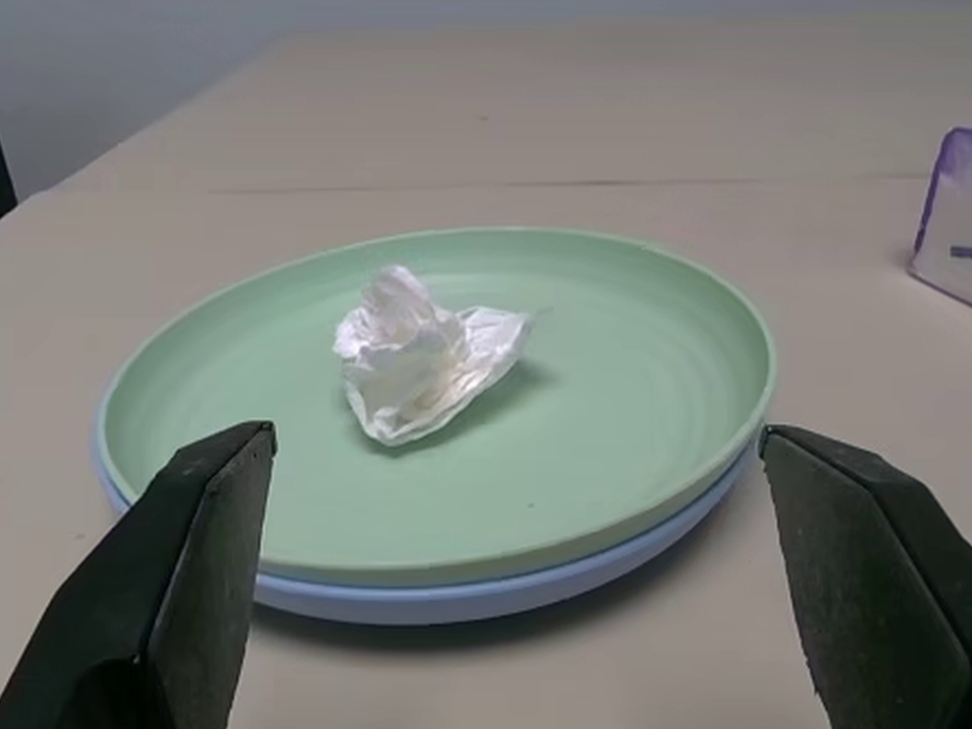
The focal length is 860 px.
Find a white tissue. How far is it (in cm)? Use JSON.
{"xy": [419, 357], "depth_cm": 24.4}
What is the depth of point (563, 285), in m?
0.311
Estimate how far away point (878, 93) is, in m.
0.625
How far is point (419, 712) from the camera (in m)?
0.181
